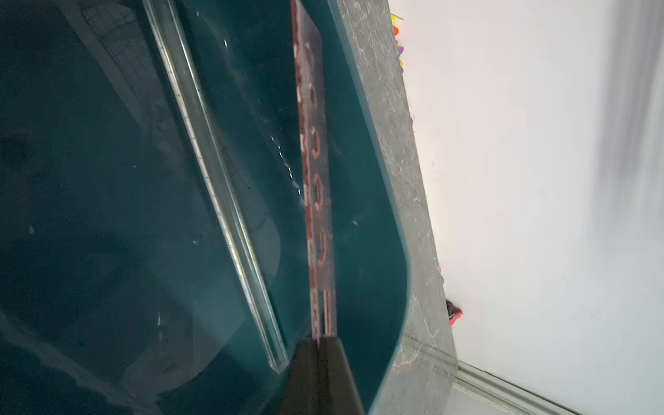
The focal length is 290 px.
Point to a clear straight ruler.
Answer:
[208,160]

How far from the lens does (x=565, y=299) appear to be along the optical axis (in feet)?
1.36

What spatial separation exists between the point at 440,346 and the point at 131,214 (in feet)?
1.63

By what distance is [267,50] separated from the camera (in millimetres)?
135

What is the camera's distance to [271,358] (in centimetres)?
18.9

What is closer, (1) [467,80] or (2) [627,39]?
(2) [627,39]

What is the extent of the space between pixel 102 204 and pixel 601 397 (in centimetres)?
68.4

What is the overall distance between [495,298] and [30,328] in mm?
532

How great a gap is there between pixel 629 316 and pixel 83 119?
1.805 feet

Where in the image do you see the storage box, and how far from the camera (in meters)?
(362, 151), 0.150 meters

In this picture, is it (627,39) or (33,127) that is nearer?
(33,127)

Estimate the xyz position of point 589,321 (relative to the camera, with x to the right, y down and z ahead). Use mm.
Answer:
(334, 138, 416)

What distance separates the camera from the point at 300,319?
207 mm

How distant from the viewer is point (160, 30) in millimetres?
115

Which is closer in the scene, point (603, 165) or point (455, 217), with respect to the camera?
point (603, 165)

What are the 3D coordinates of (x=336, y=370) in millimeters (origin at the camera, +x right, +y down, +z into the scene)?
(1, 37, 72)

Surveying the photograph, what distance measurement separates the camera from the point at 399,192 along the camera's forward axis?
321mm

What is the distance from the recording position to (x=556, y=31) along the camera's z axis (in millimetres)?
250

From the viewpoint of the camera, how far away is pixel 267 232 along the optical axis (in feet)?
0.57

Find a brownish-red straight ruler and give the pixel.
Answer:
(315, 151)
